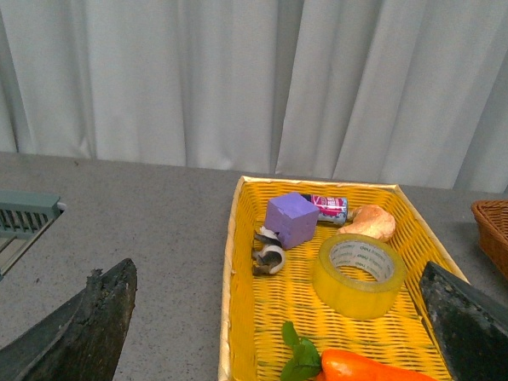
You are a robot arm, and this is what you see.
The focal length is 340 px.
Tapping the tape on its left edge sends it which way, away from the centre or toward the centre of the image?
[A] away from the centre [B] toward the centre

A

If I tell the robot to shift its gripper rightward in the camera frame, will that help it reach the tape?
[A] yes [B] no

A

